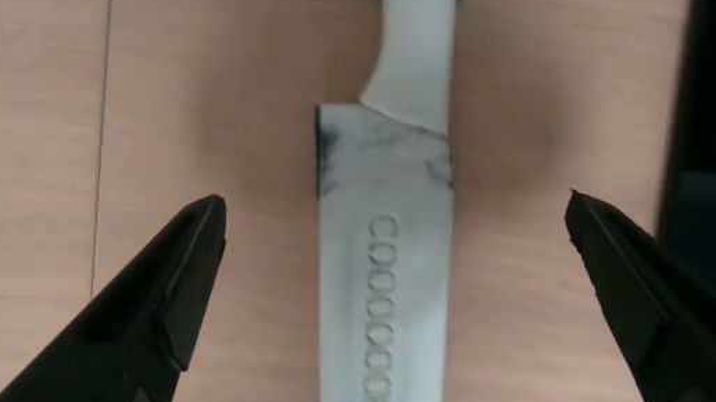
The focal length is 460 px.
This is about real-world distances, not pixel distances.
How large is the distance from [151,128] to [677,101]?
0.194 meters

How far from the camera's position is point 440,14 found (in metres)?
0.148

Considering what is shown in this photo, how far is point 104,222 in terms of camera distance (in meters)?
0.170

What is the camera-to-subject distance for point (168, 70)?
0.170m

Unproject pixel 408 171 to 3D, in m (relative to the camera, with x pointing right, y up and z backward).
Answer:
(0.016, 0.009, -0.146)

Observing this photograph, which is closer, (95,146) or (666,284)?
(666,284)

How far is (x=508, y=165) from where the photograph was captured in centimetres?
16.5

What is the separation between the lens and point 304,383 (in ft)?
0.550

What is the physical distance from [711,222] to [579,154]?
55 millimetres

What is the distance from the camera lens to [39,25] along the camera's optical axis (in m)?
0.171

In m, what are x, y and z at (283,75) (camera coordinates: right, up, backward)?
(-0.027, 0.046, -0.169)

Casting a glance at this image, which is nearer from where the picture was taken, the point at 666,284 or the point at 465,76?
the point at 666,284

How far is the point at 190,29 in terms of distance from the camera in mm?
170

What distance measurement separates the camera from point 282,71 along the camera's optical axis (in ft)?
0.553

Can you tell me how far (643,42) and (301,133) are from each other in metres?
0.130

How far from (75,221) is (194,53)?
0.077 meters

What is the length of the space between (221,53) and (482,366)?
0.152 meters

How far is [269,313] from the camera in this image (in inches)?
6.62

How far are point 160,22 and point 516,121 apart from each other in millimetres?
136

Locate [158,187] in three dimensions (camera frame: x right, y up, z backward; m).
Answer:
(-0.074, 0.005, -0.169)
